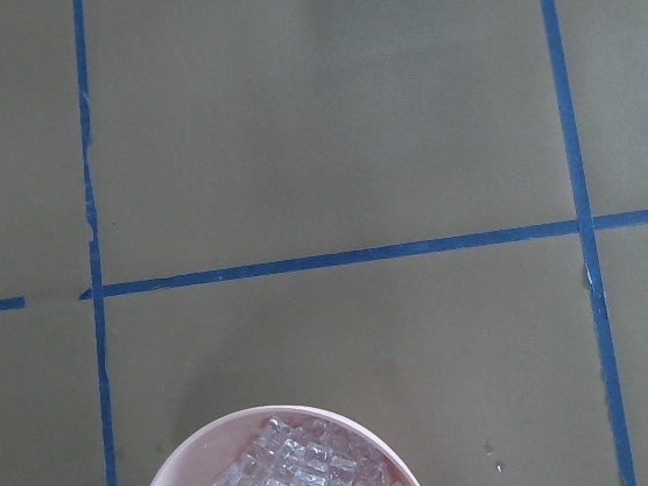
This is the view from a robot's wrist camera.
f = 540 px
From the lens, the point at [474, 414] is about 0.407 m away.
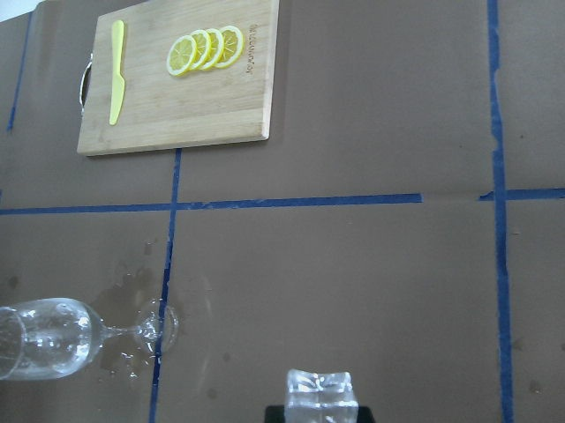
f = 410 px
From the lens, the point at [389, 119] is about 0.454 m away.
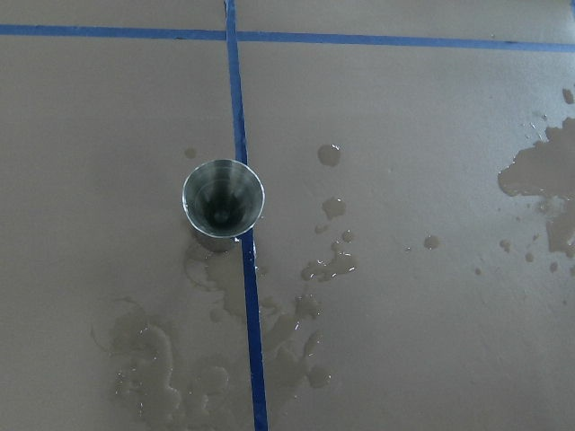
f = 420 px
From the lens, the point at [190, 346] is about 0.339 m away.
